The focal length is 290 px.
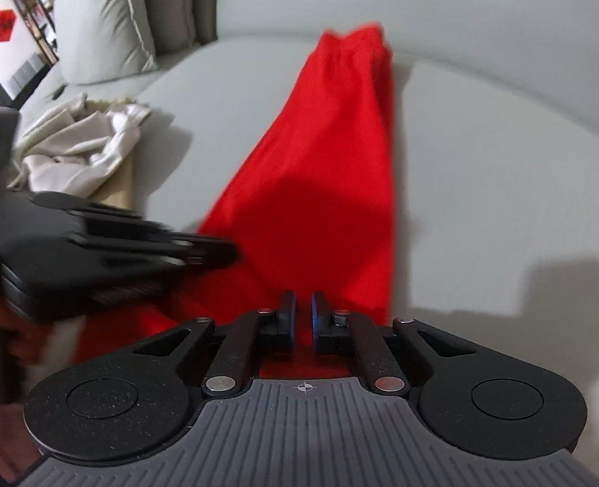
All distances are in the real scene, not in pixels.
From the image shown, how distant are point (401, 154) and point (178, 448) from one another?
0.26m

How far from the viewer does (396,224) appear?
7.83 inches

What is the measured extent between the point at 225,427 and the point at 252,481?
0.01 m

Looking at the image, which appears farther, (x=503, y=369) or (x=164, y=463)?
(x=503, y=369)

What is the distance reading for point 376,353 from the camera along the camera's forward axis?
0.234ft

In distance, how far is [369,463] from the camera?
3.6 centimetres

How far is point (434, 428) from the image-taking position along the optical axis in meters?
0.04

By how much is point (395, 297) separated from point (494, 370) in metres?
0.12

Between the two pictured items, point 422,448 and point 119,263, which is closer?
point 422,448

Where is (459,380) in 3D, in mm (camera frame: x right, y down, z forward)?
(38, 32, 54)

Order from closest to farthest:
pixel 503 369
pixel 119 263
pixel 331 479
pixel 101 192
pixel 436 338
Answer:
pixel 331 479
pixel 503 369
pixel 436 338
pixel 119 263
pixel 101 192

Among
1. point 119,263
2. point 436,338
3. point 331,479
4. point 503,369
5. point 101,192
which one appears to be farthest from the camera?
point 101,192

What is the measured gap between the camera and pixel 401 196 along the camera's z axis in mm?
212

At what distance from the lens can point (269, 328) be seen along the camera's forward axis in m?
0.10

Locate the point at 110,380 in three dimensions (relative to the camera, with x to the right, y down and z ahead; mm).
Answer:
(-46, 33, 51)

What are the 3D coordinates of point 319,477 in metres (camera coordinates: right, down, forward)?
(0.003, 0.038, 0.034)

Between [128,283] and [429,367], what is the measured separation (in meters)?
0.13

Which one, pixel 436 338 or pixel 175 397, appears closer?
pixel 175 397

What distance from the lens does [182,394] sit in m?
0.05

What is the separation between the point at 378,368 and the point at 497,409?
3.2 cm

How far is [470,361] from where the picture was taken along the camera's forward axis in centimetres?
6.0

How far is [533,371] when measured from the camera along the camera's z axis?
0.05 metres

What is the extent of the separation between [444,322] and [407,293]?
1.21 inches
